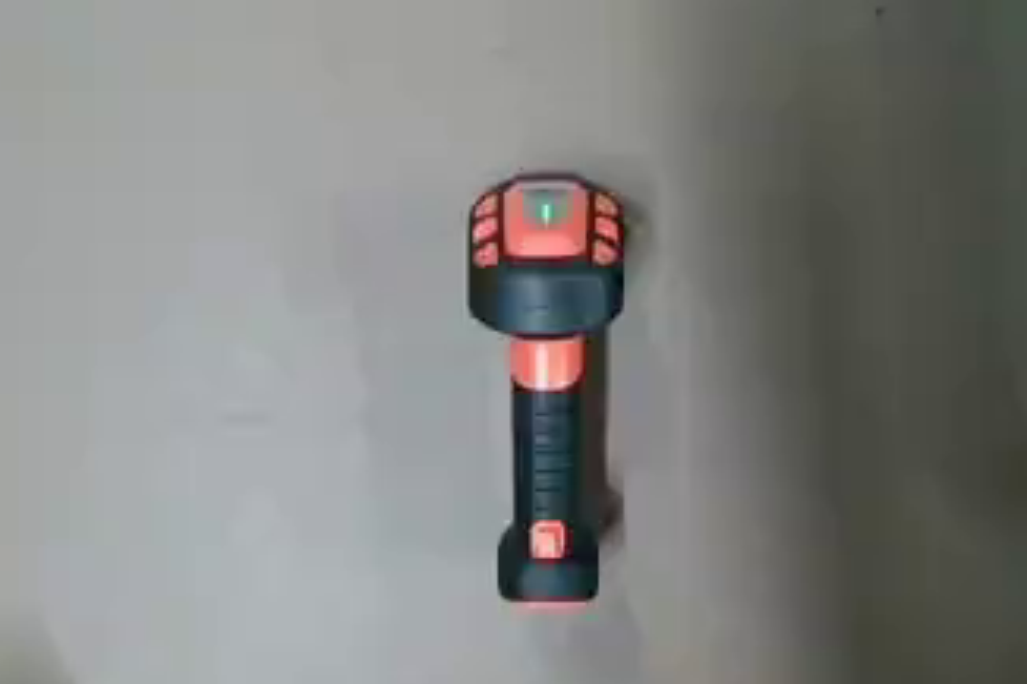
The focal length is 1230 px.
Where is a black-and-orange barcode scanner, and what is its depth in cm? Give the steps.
Position in the image: (543, 231)
Endpoints: (530, 600), (549, 175)
Span in the image = sqrt((549 - 530)^2 + (600 - 175)^2) = 425 px
Actual span: about 19.2 cm
Distance = focal length * actual span / span in the image = 1230 * 19.2 / 425 = 55.6 cm
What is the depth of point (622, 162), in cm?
59.4
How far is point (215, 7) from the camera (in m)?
0.58
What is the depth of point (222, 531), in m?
0.63
